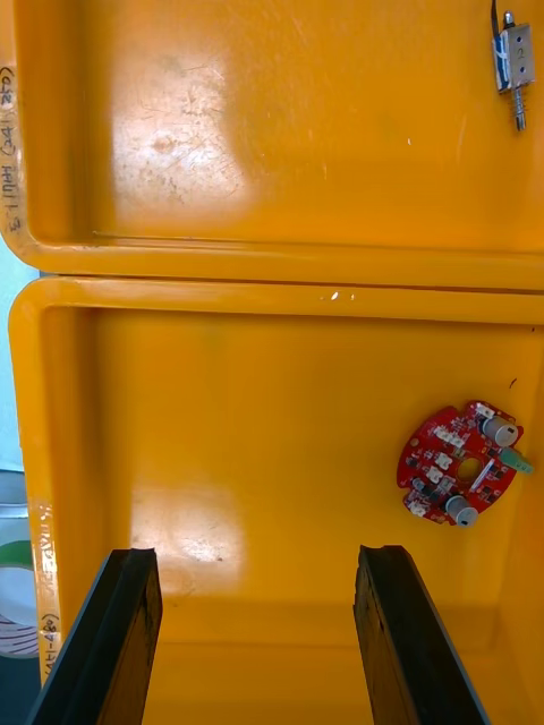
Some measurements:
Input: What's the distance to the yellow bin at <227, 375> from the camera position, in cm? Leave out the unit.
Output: 29.9
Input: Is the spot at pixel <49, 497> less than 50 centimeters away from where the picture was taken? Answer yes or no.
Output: Yes.
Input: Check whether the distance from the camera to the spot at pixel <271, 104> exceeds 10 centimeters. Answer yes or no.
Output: Yes.
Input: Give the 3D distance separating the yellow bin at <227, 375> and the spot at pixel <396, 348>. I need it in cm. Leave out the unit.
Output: 11.3
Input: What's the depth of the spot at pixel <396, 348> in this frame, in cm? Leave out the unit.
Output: 29.4
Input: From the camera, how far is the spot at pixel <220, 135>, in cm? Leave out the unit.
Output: 26.7
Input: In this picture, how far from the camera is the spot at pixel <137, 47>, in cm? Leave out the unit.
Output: 25.6
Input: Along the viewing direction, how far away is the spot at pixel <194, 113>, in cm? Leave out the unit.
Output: 26.4
